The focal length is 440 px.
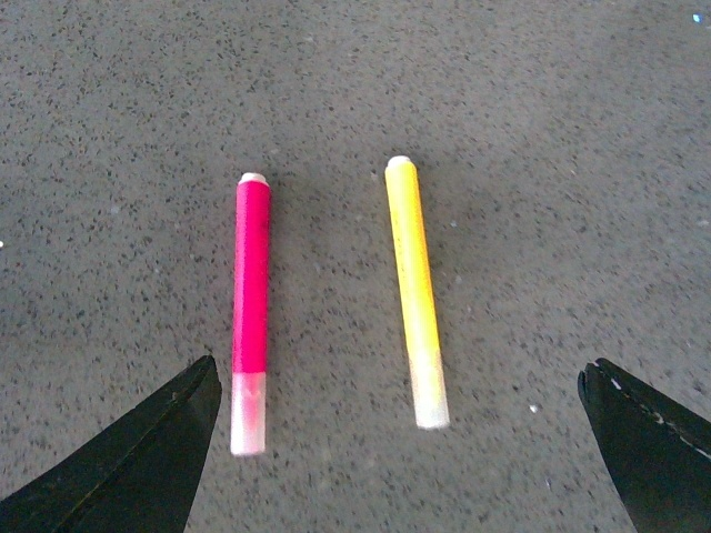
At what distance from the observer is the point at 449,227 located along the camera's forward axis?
0.22 meters

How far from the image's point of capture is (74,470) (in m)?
0.07

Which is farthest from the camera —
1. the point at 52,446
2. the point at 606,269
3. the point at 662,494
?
the point at 606,269

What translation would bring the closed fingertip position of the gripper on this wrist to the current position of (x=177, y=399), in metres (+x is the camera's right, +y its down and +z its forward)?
(-0.041, 0.001, -0.019)

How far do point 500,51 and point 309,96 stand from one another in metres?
0.11

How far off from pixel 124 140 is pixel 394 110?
142 mm

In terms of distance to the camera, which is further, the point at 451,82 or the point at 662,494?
the point at 451,82

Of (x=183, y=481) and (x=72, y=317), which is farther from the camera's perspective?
(x=72, y=317)

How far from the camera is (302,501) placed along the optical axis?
198mm

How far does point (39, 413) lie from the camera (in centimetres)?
20.1

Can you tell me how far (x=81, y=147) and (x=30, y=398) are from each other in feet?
0.41

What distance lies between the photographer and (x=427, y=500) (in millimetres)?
199

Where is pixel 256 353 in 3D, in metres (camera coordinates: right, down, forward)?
(-0.045, 0.037, 0.200)

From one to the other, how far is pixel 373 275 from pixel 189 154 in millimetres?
114

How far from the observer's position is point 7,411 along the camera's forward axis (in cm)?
20.1

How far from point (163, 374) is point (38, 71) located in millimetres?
177

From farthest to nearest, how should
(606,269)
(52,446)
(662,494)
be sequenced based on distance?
(606,269) > (52,446) > (662,494)

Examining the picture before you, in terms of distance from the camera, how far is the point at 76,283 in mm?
213

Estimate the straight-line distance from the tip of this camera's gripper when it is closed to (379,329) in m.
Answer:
0.11

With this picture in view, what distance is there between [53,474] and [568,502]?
21.1 centimetres

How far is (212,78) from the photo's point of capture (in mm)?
237

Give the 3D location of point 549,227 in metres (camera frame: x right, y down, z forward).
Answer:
(0.099, -0.023, 0.225)

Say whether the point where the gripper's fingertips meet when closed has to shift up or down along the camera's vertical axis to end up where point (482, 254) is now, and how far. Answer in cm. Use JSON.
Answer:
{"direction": "up", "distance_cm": 3.1}

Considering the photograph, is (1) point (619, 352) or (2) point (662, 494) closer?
(2) point (662, 494)

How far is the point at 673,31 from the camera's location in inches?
9.83

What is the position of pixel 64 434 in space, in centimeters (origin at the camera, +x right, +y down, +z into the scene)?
(-13.3, 7.4, 20.0)

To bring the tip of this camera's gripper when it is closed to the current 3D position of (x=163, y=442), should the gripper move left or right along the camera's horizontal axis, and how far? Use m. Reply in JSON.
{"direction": "left", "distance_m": 0.042}
